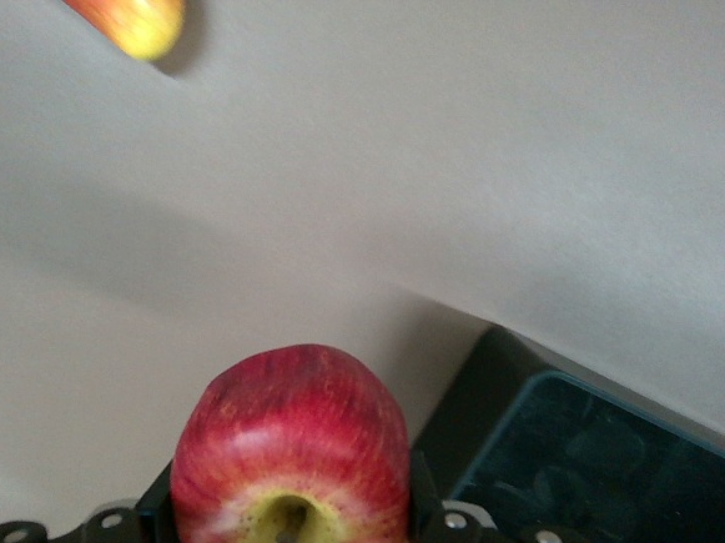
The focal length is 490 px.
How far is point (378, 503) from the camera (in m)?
0.121
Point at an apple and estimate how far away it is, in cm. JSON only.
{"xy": [291, 467], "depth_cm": 11.8}
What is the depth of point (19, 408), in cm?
38.2
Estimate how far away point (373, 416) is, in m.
0.128
